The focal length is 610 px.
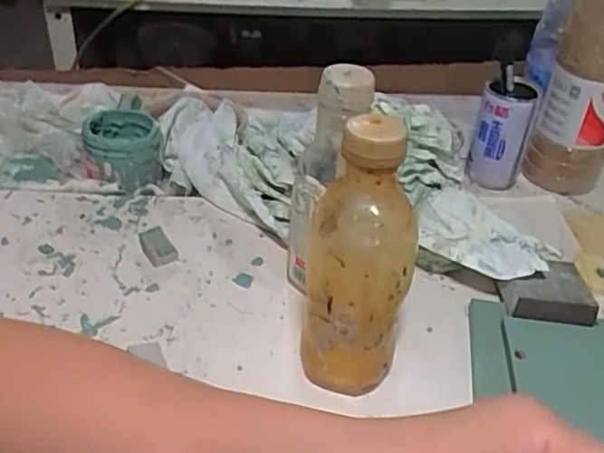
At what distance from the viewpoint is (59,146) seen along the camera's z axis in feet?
2.283

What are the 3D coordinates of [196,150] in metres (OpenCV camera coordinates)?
(-0.120, -0.085, 0.690)

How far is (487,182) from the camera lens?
751mm

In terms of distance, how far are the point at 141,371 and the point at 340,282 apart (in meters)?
0.149

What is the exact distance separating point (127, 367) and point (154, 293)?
24.1 centimetres

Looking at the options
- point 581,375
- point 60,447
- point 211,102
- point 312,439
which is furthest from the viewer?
point 211,102

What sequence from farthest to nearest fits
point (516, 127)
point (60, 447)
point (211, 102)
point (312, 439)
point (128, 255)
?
point (211, 102) → point (516, 127) → point (128, 255) → point (60, 447) → point (312, 439)

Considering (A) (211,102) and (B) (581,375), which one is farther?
(A) (211,102)

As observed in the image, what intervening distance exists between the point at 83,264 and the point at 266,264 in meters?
0.170

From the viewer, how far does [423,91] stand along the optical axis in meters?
0.950

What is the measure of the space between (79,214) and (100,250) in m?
0.064

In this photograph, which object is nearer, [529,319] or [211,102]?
[529,319]

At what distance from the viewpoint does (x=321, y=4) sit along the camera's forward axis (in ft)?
4.009

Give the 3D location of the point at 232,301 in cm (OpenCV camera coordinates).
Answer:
(-6.2, 6.7, 54.7)

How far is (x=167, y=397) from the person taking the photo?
0.293 meters

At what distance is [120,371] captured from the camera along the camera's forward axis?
30.5 cm

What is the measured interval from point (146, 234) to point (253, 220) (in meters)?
0.108

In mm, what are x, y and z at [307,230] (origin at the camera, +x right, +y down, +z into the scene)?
(5, 3, 513)

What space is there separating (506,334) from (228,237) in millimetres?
277

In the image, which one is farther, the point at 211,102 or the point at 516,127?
the point at 211,102

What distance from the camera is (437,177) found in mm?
618

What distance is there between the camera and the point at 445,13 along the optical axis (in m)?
1.312

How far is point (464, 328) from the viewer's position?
0.538 metres
